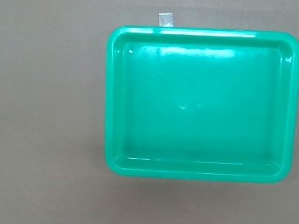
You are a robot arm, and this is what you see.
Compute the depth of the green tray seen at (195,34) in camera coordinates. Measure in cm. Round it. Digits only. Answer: 52
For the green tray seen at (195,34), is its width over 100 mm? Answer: yes
